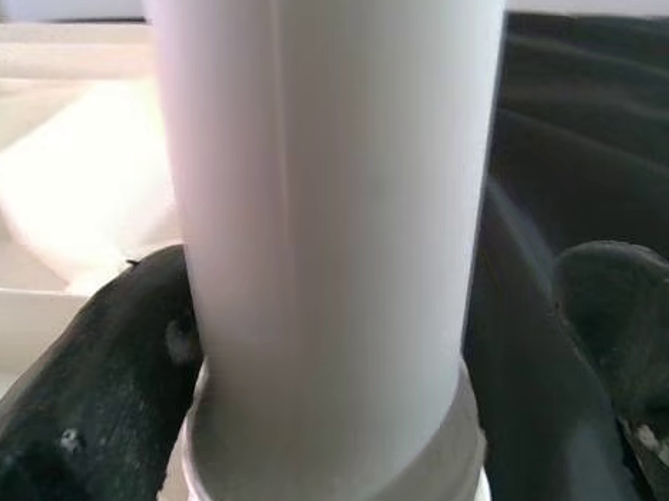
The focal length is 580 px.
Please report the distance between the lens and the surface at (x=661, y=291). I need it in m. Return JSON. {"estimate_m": 0.08}
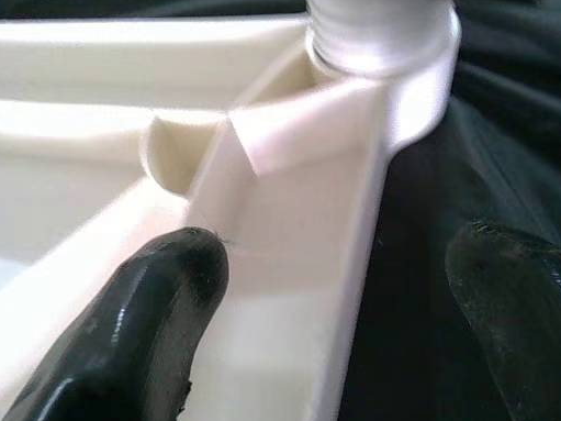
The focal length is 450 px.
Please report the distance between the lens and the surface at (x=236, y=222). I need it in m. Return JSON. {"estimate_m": 0.20}
